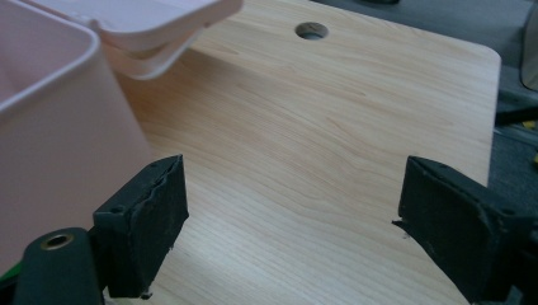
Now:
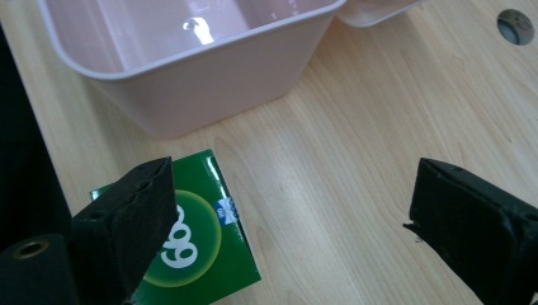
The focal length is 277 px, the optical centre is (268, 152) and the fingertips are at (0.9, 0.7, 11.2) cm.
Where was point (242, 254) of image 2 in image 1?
out of view
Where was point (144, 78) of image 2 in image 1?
out of view
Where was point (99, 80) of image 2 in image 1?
out of view
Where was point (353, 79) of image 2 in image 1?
[208, 124]
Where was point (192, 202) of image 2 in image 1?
out of view
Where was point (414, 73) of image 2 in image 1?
[257, 93]
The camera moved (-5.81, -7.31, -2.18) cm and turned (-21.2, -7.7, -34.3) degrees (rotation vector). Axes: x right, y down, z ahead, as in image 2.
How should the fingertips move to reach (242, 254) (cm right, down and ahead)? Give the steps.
Same point in image 1: out of view, so can't triangulate
Estimated depth ≈ 16.3 cm
Right of the camera = (x − centre x) × depth ÷ focal length = (242 − 268) × 16.3 ÷ 277 = -1.5 cm
Down from the camera = (y − centre y) × depth ÷ focal length = (254 − 152) × 16.3 ÷ 277 = 6.0 cm
From the fingertips = (right, down, depth) − fingertips = (-1.5, 6.0, 16.3) − (0.9, 0.7, 11.2) = (-2.4, 5.3, 5.1) cm
Between the fingers? no
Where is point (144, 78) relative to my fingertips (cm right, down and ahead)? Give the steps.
Same point in image 1: out of view, so can't triangulate
Estimated depth ≈ 13.4 cm
Right of the camera = (x − centre x) × depth ÷ focal length = (144 − 268) × 13.4 ÷ 277 = -6.0 cm
Down from the camera = (y − centre y) × depth ÷ focal length = (78 − 152) × 13.4 ÷ 277 = -3.6 cm
From the fingertips = (right, down, depth) − fingertips = (-6.0, -3.6, 13.4) − (0.9, 0.7, 11.2) = (-6.9, -4.3, 2.2) cm
Between the fingers? no
